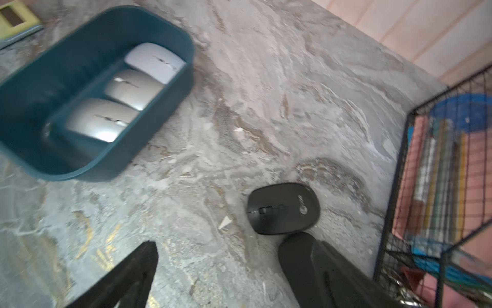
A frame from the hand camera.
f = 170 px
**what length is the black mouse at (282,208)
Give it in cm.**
My estimate is 9.3cm.

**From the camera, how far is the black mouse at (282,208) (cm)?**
21.4cm.

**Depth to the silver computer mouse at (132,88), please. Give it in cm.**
26.0cm from the camera.

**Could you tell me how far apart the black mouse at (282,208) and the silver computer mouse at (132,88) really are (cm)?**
Roughly 26.8cm in a straight line.

